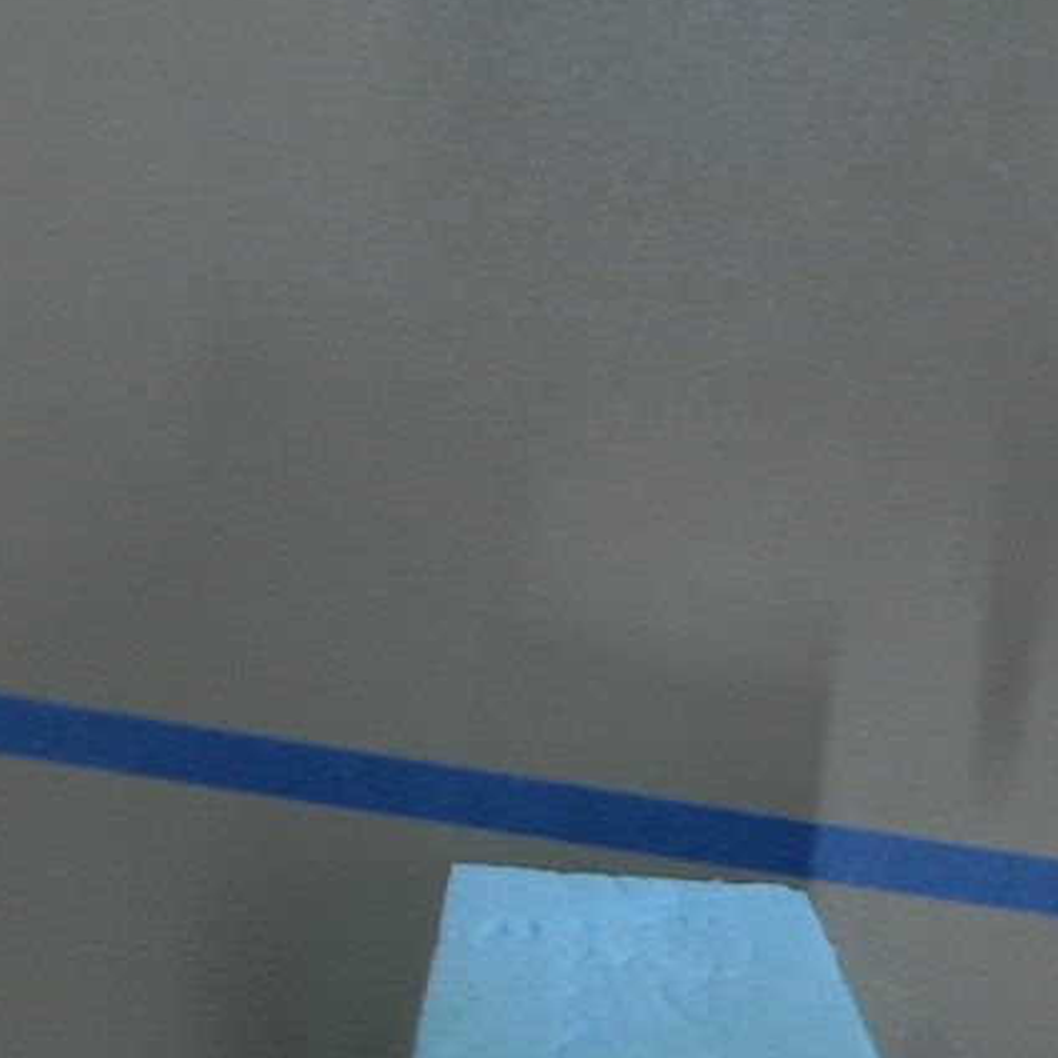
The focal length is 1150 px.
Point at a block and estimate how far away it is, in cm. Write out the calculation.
Location: (569, 974)
Opposite edges: (431, 972), (839, 972)
Apparent size = 839 - 431 = 408 px
Real size: about 5.7 cm
Depth = focal length * real size / apparent size = 1150 * 5.7 / 408 = 16.1 cm
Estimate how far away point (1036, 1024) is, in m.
0.197
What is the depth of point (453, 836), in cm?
19.0
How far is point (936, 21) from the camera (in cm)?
17.5
